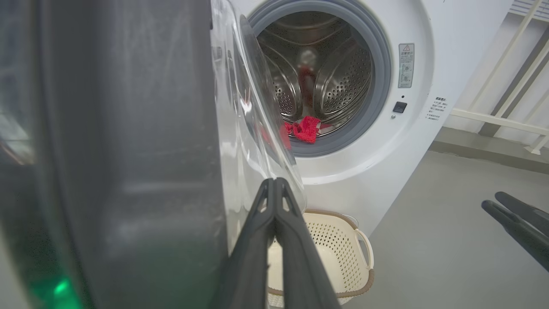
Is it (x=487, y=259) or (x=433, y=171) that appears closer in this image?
(x=487, y=259)

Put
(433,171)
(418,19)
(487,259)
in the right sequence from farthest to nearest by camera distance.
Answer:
1. (433,171)
2. (487,259)
3. (418,19)

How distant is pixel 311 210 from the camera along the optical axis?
59.7 centimetres

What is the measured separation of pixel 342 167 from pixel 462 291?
0.525m

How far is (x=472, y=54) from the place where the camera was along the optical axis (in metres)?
0.334

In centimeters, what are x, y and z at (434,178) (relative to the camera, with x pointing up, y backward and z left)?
(-12.6, -98.4, -76.4)

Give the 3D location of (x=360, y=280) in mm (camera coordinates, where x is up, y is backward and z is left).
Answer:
(-305, -492, -205)

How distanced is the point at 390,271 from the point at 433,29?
24.68 inches

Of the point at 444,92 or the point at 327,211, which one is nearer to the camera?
the point at 444,92

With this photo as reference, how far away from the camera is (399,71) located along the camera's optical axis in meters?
0.383

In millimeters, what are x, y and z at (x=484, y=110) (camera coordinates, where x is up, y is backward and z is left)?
(266, -1257, -1321)

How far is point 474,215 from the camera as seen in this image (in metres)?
0.823

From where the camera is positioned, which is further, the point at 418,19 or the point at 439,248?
the point at 439,248

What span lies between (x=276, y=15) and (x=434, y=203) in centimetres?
94.0

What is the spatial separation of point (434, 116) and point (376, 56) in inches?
6.69

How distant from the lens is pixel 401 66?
1.237 ft

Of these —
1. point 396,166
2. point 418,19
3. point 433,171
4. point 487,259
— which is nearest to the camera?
point 418,19

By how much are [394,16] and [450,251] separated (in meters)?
0.762

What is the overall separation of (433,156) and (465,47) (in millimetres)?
1005

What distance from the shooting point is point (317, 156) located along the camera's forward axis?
52.6 centimetres

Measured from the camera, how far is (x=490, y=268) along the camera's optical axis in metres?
0.641

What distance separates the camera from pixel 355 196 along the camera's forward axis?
56.1 centimetres

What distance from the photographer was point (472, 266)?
641mm
